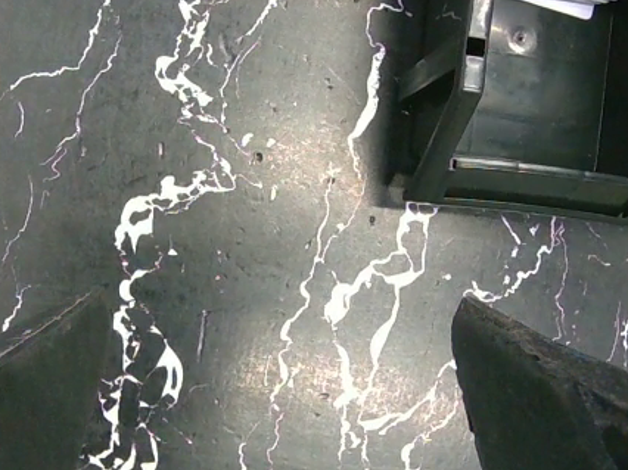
**Question:** how far away is the spot at pixel (x=133, y=5) from the camera in this shot
**Answer:** 26.8 cm

**Question:** I want to know how far the black tray seen at (x=532, y=99) is from the camera.
**Answer:** 29.9 cm

**Question:** Where along the depth axis is the spot at pixel (x=139, y=223), counting from the camera?
**Answer:** 27.2 cm

